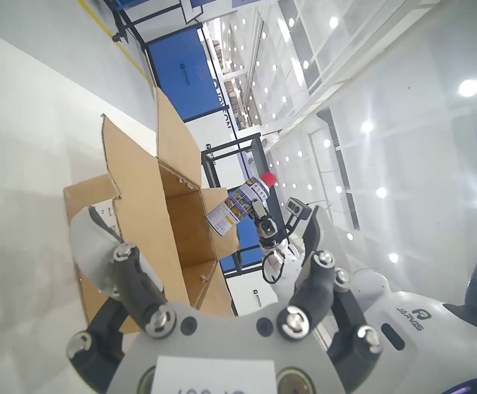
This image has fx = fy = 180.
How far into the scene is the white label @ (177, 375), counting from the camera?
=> Around 45 mm
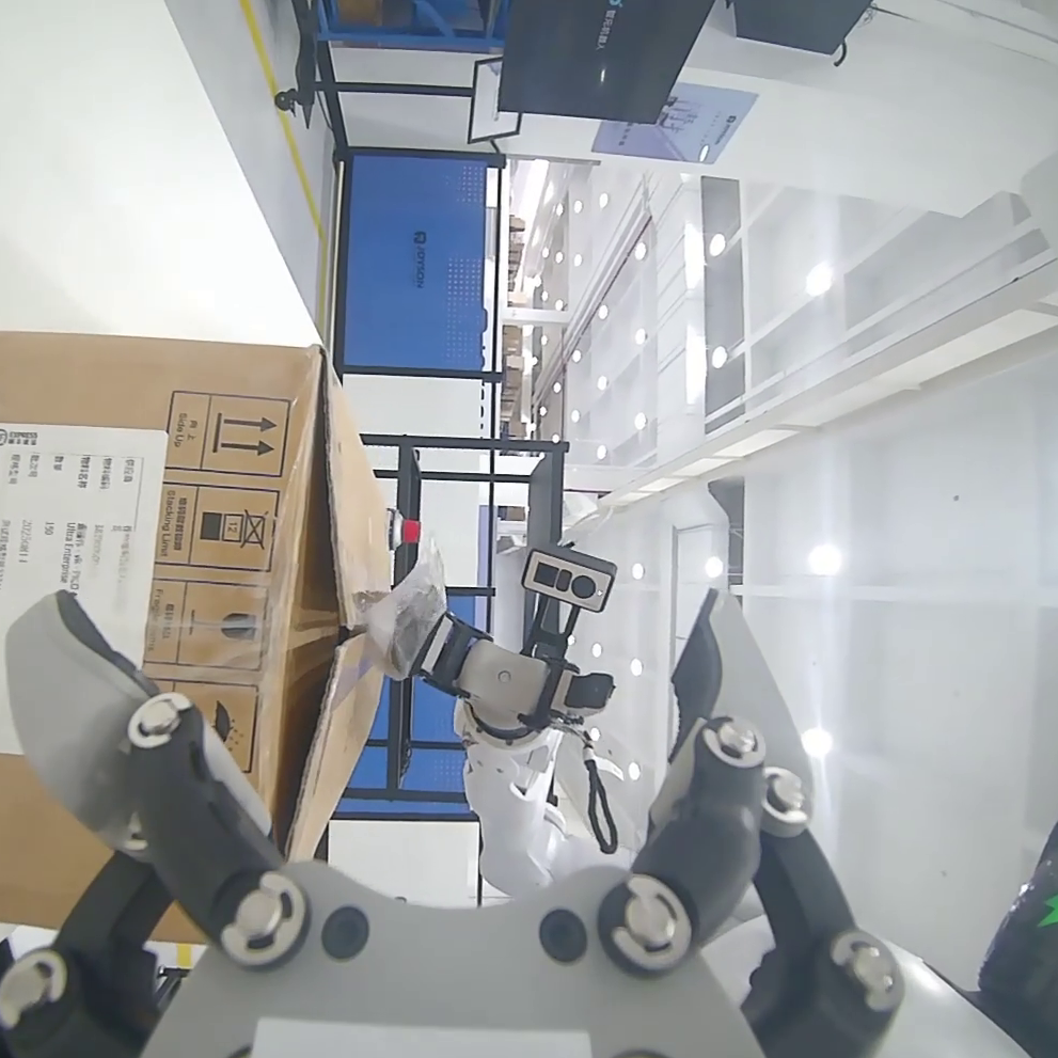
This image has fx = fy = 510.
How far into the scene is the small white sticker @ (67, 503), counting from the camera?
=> Around 189 mm
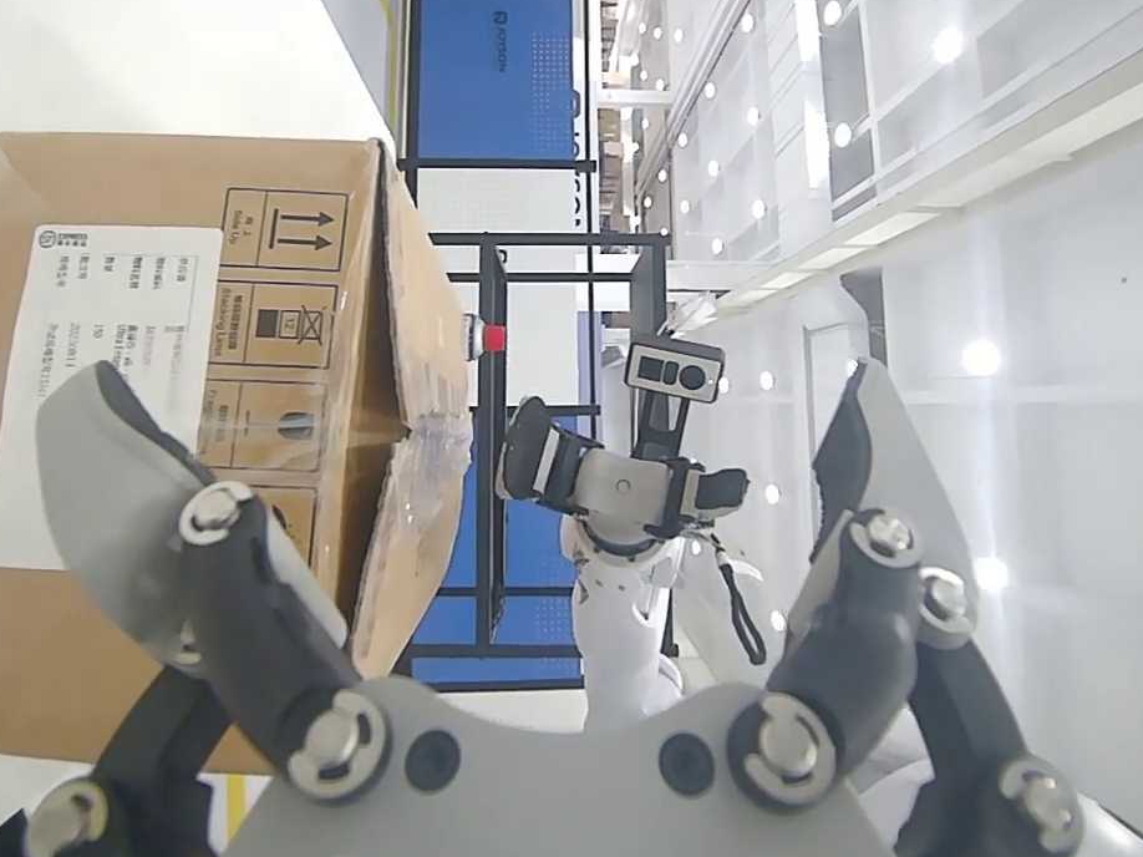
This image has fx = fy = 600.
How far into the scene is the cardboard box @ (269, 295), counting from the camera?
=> Around 217 mm
